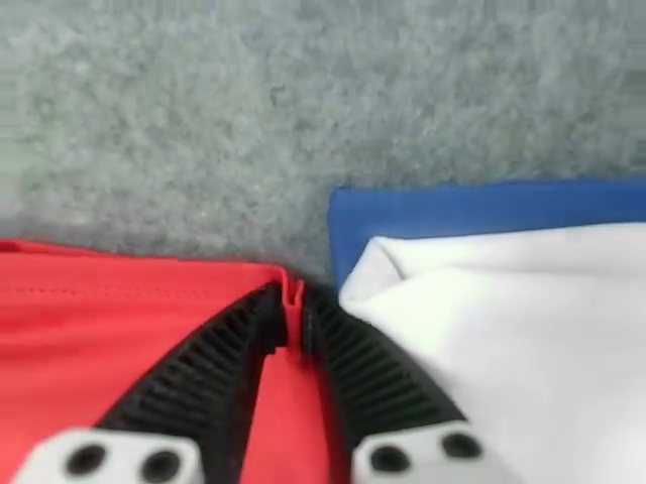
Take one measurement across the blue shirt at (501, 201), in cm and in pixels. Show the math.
Real size: about 6.2 cm
Endpoints: (329, 240), (606, 179)
Size in the image = sqrt((606 - 329)^2 + (240 - 179)^2) = 284 px
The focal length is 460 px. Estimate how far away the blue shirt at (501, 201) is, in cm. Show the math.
Depth = focal length * real size / size in the image = 460 * 6.2 / 284 = 10.0 cm
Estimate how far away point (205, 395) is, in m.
0.088
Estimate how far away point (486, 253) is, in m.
0.104
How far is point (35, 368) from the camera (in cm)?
12.4
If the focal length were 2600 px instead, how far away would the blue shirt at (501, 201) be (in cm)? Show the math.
Depth = focal length * real size / size in the image = 2600 * 6.2 / 284 = 56.8 cm
